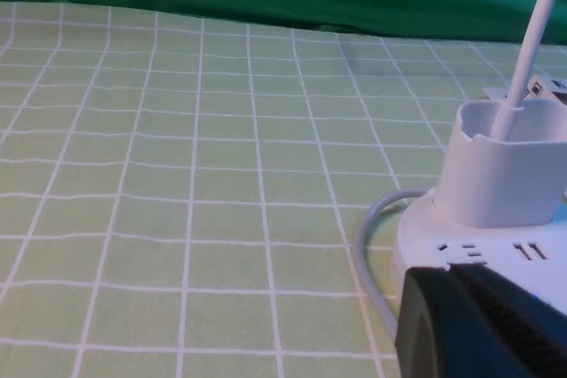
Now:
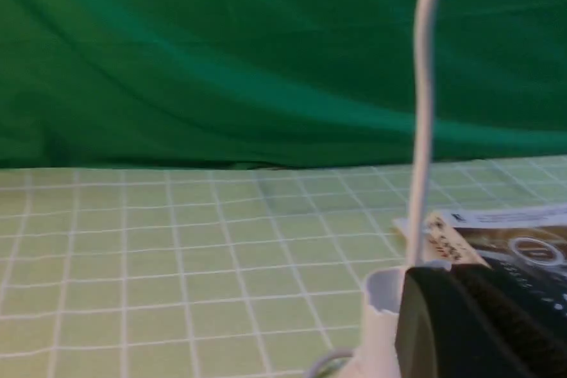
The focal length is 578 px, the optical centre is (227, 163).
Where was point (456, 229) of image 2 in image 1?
[555, 94]
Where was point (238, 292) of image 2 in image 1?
[311, 137]
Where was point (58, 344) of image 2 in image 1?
[130, 159]
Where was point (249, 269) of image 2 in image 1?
[324, 118]
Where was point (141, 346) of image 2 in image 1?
[209, 170]
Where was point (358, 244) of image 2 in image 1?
[442, 108]
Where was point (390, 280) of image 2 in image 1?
[487, 112]
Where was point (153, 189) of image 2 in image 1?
[231, 40]
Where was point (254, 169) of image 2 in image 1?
[338, 32]
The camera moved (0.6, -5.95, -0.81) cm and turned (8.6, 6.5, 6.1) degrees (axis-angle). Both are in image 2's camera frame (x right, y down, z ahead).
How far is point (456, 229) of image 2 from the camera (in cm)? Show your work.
Same point in image 1: (555, 94)
Lens distortion: small
Corrected for the turn = (555, 94) rotated by (-8.6, -6.5, -6.1) degrees = (466, 154)
Shift in y = 154 - 229 = -75 px
Pixels from centre = 154 - 163 = -9 px
Depth = (focal length * move down - pixels from centre * move ahead) / shift = (578 * (-5.95) - (-9) * (-0.81)) / (-75) = (-3439.1 - 7.29) / (-75) = -3446.39 / (-75) = 46.0 cm
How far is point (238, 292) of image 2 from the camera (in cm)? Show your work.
Same point in image 1: (311, 137)
Lens distortion: small
Corrected for the turn = (311, 137) rotated by (-8.6, -6.5, -6.1) degrees = (246, 218)
Shift in y = 218 - 292 = -74 px
Pixels from centre = 218 - 163 = 55 px
Depth = (focal length * move down - pixels from centre * move ahead) / shift = (578 * (-5.95) - 55 * (-0.81)) / (-74) = (-3439.1 - (-44.55)) / (-74) = -3394.55 / (-74) = 45.9 cm
